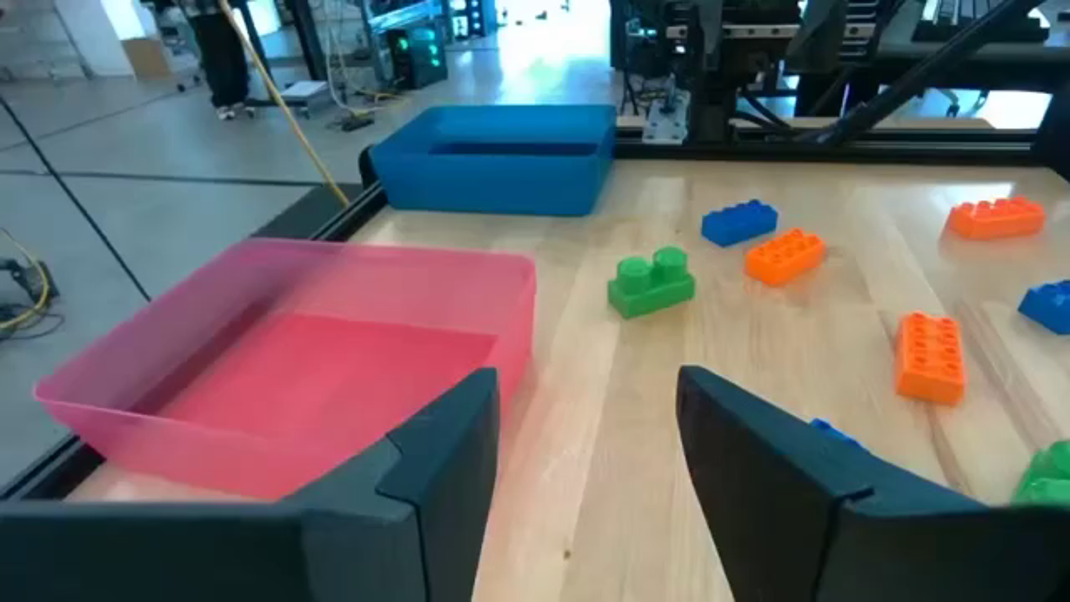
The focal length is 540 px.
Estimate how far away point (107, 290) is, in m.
2.21
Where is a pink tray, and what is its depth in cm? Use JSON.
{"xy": [306, 341], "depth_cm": 43.2}
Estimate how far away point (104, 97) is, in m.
4.68
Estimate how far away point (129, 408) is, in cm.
35.2
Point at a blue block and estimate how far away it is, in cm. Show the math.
Position in the image: (741, 223)
Edges: (702, 234), (776, 212)
Size in the image = √((776 - 702)² + (234 - 212)²) = 77 px
Real size ≈ 7.2 cm
Distance from the camera = focal length × real size / size in the image = 540 × 7.2 / 77 = 50.5 cm
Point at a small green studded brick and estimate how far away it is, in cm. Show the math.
Position in the image: (652, 286)
Edges: (608, 293), (687, 271)
Size in the image = √((687 - 608)² + (293 - 271)²) = 82 px
Real size ≈ 6.4 cm
Distance from the camera = focal length × real size / size in the image = 540 × 6.4 / 82 = 42.1 cm
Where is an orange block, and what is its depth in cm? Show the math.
Position in the image: (930, 370)
Edges: (896, 358), (962, 358)
Size in the image = 962 - 896 = 66 px
Real size ≈ 3.9 cm
Distance from the camera = focal length × real size / size in the image = 540 × 3.9 / 66 = 31.9 cm
